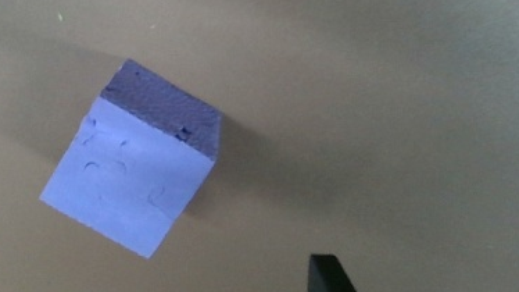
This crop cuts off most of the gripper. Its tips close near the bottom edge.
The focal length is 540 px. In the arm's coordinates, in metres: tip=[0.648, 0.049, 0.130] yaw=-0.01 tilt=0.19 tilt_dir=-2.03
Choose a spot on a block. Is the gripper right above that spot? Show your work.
Block: at (142, 155)
Where the gripper would land: (175, 175)
Error right in the image ≈ -0.015 m
Error up in the image ≈ 0.009 m
Image right, in the arm's axes = (cos(yaw), sin(yaw)) = (cos(-0.01), sin(-0.01)) = (1.000, -0.010)
Image up, in the arm's axes = (-sin(yaw), cos(yaw)) = (0.010, 1.000)
Move = error right × image right + error up × image up = -0.015 × (1.000, -0.010) + 0.009 × (0.010, 1.000) = (-0.015, 0.009) m
Goal = tip + move = (0.648, 0.049) + (-0.015, 0.009) = (0.633, 0.058) m
Length of the move = √((-0.015)² + 0.009²) = 0.017 m
Lined up (within 0.02 m)? 0.017 < 0.02, so yes
